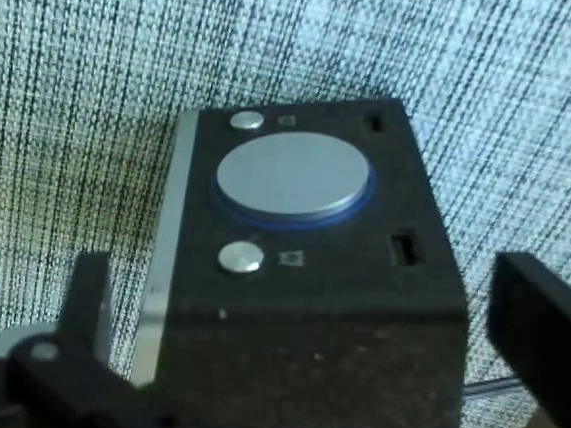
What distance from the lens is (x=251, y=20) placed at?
21.9 cm

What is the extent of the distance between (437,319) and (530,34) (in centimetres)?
11.7

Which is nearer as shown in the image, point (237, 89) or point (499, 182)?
point (237, 89)

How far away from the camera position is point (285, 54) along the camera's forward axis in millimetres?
226

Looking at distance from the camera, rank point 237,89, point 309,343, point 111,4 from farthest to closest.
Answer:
1. point 237,89
2. point 111,4
3. point 309,343

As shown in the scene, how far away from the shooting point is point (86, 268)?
141 millimetres

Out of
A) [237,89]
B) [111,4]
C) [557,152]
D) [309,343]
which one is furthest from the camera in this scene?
[557,152]

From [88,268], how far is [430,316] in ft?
0.22

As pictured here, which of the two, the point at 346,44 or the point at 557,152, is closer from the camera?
the point at 346,44

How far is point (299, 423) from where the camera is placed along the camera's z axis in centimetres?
15.1

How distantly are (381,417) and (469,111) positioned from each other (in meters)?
0.12

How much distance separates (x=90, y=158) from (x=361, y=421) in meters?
0.14

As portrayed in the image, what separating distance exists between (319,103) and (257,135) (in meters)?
0.03

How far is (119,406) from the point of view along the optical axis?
0.09 metres

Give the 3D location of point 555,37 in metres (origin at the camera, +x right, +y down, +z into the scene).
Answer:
(0.078, -0.052, 0.229)

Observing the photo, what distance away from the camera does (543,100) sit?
0.795 feet

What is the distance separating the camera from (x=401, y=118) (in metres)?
0.21

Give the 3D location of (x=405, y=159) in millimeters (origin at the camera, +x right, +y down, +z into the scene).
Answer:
(30, -14, 195)

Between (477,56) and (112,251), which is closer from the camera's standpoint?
(477,56)

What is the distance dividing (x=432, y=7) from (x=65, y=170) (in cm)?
13.0

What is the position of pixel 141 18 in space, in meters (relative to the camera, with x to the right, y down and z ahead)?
(-0.043, -0.059, 0.216)

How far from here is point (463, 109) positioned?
243 millimetres

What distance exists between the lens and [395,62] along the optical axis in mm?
231
